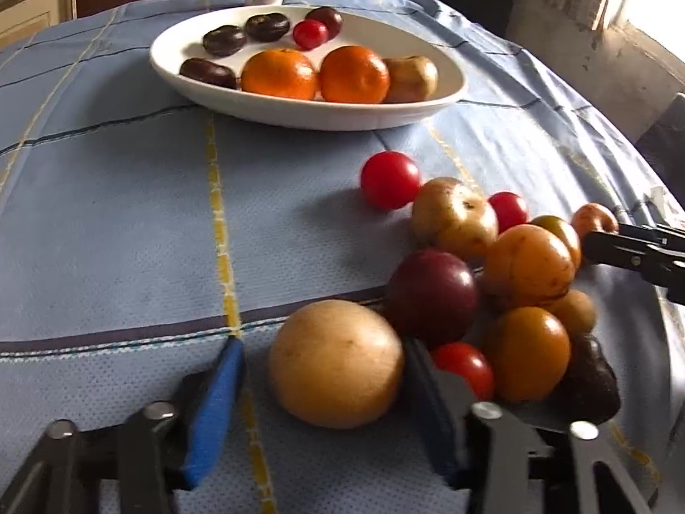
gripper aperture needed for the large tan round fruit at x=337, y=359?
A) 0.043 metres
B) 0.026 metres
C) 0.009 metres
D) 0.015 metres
A
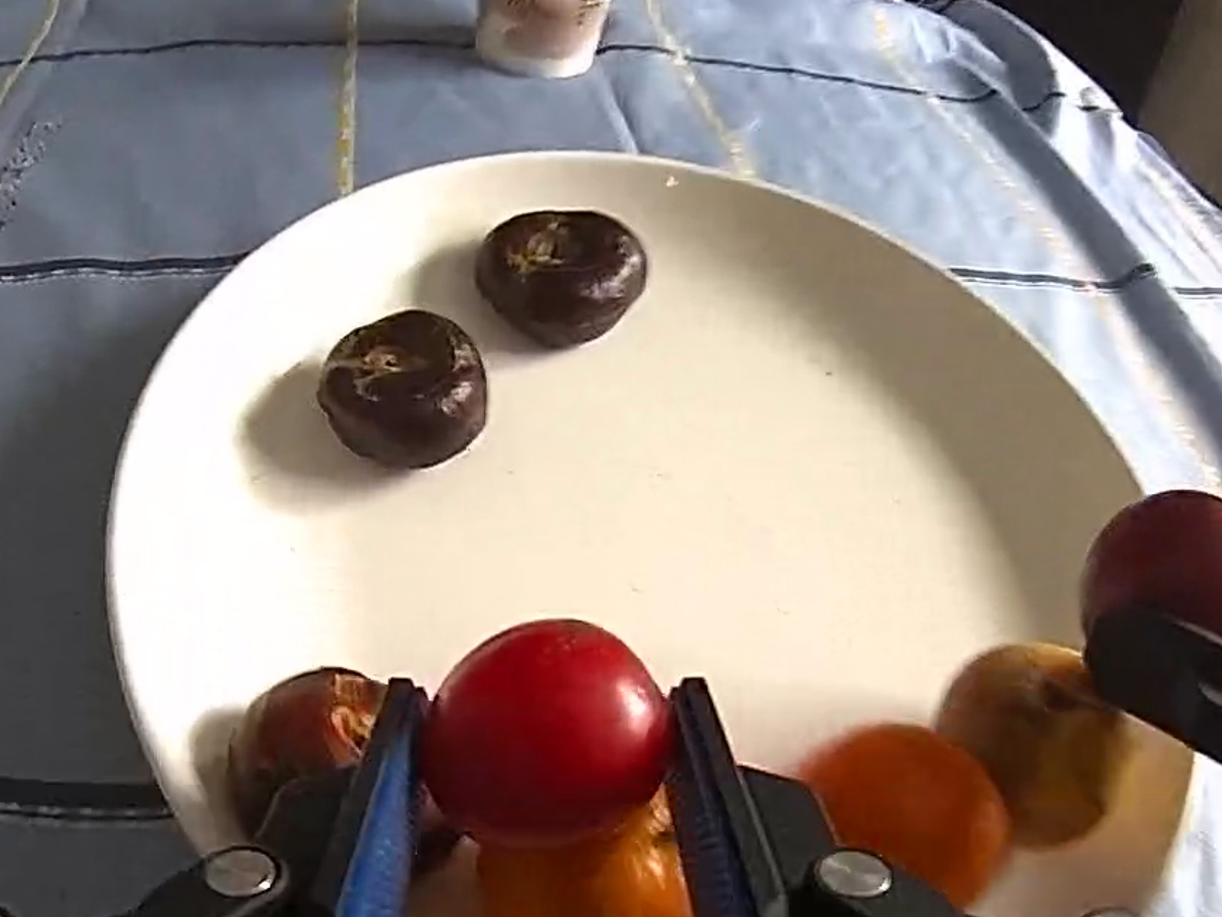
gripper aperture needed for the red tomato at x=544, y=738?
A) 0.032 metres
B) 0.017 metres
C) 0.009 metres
A
